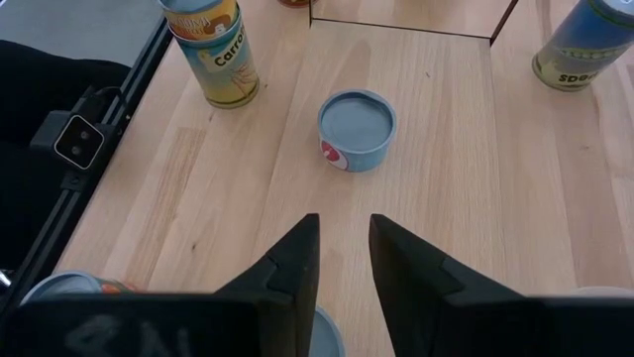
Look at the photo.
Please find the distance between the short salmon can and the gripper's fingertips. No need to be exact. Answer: 17 centimeters.
